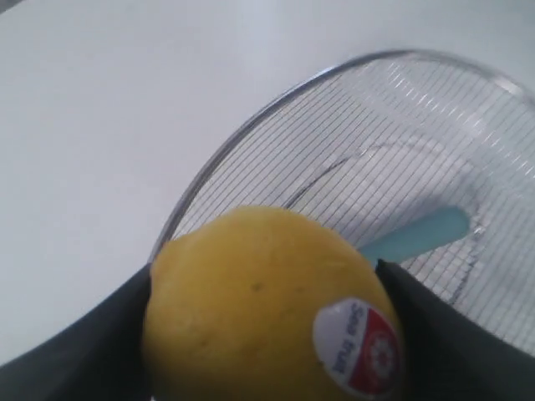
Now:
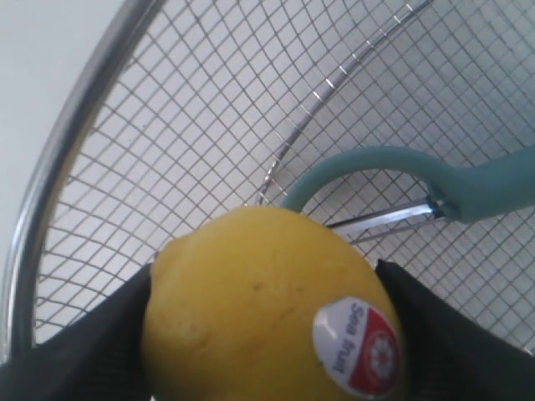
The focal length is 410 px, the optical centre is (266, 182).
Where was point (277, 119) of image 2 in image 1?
hidden
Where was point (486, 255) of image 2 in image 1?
hidden
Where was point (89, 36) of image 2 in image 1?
[153, 205]
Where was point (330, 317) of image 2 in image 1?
moved
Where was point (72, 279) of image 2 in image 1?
hidden
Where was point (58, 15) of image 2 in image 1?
[137, 195]
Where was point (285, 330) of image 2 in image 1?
moved
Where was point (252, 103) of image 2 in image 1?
hidden
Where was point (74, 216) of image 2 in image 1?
hidden
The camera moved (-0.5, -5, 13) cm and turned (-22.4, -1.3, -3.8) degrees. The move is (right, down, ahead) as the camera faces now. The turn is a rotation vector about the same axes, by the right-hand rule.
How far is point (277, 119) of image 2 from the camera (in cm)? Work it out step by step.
Match in image 1: hidden, so can't triangulate
Estimated depth ≈ 15.9 cm
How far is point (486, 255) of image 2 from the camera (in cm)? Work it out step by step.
Match in image 1: hidden, so can't triangulate
Estimated depth ≈ 15.6 cm
